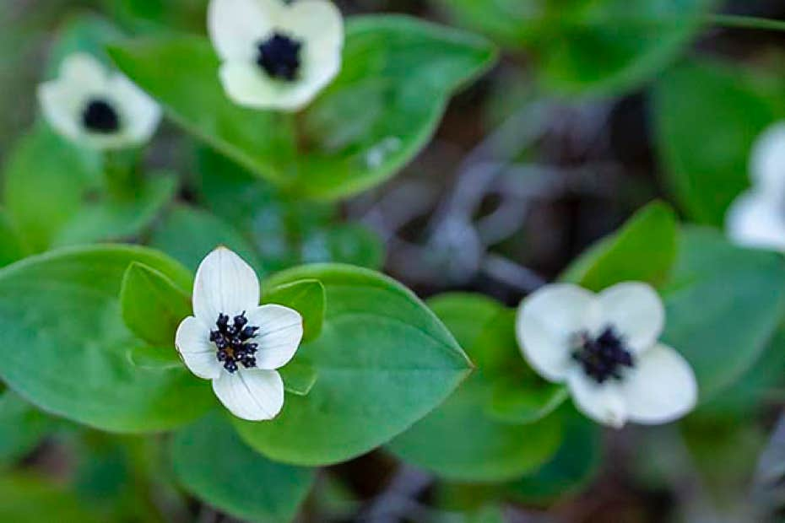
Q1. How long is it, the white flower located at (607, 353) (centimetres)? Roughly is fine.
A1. At full length, the white flower located at (607, 353) measures close to 2 cm.

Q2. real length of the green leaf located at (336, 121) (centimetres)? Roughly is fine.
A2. From one end to the other, the green leaf located at (336, 121) is roughly 4 cm.

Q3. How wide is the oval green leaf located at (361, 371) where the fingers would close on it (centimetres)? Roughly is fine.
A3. The width across the oval green leaf located at (361, 371) works out to 2 cm.

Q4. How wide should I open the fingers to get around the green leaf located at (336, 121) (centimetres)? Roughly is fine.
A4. A grasp on the green leaf located at (336, 121) requires a jaw opening of about 2 cm.

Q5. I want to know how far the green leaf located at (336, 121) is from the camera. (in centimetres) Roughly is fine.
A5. Relative to the camera, the green leaf located at (336, 121) sits at a depth of 19 cm.

